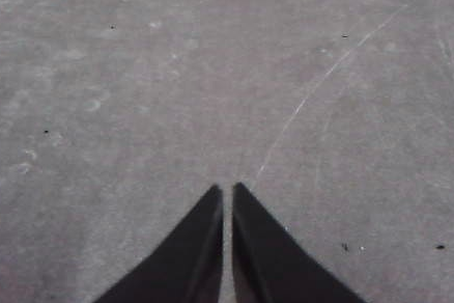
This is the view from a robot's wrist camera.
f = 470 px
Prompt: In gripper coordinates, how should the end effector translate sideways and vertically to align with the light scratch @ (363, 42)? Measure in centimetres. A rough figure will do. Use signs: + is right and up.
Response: [13, -5]

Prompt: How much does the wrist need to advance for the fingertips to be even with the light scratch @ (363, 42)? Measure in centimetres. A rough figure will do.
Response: 33

